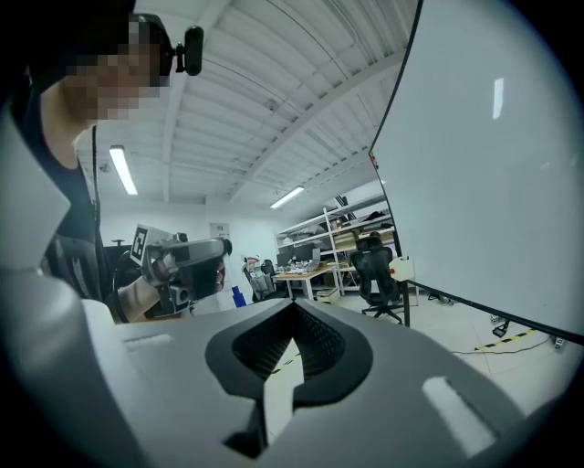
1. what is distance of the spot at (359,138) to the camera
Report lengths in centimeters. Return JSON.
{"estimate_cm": 204.9}
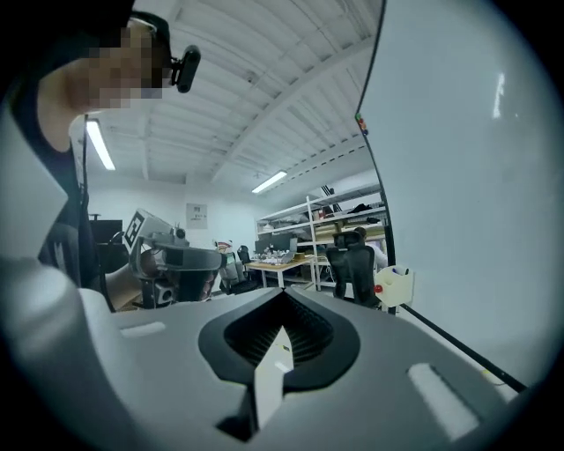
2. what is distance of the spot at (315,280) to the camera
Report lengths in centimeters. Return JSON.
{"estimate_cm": 244.9}
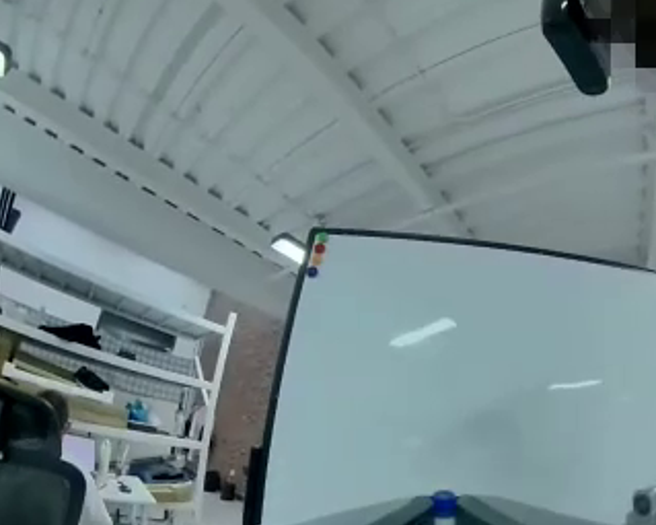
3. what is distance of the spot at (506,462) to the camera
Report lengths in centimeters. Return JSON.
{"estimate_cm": 45.4}
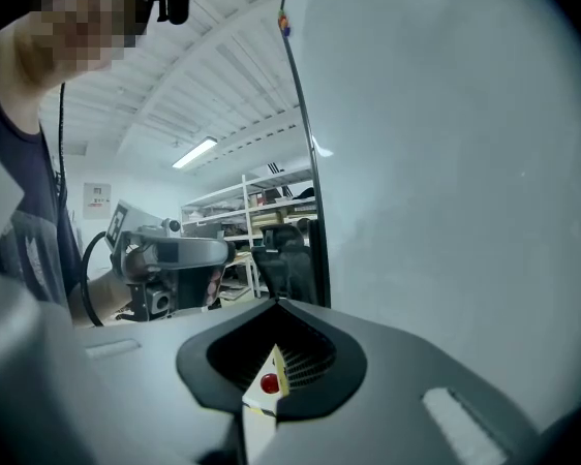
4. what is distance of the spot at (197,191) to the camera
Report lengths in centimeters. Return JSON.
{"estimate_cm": 330.1}
